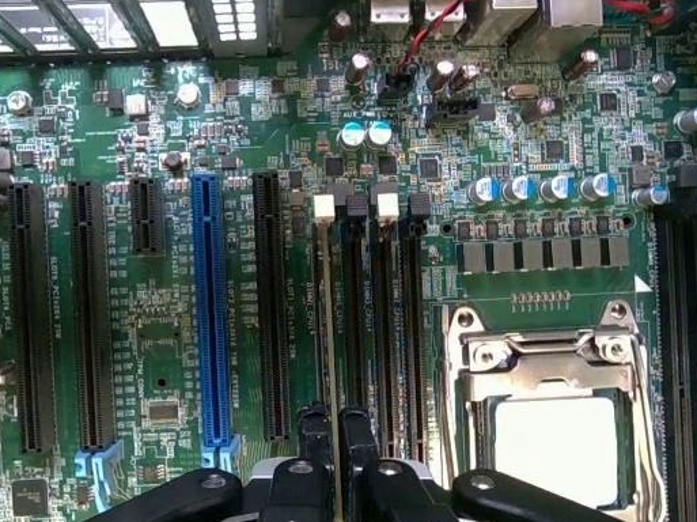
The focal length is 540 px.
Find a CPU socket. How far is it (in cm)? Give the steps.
Pixel: (549, 420)
Opposite edges: (441, 424), (651, 416)
Apparent size = √((651 - 441)² + (424 - 416)²) = 210 px
Actual size ≈ 7.5 cm
Distance = focal length × actual size / apparent size = 540 × 7.5 / 210 = 19.3 cm
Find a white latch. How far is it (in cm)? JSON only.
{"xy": [325, 207], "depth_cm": 16.9}
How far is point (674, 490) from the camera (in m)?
0.19
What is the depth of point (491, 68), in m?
0.19
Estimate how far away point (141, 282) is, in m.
0.19
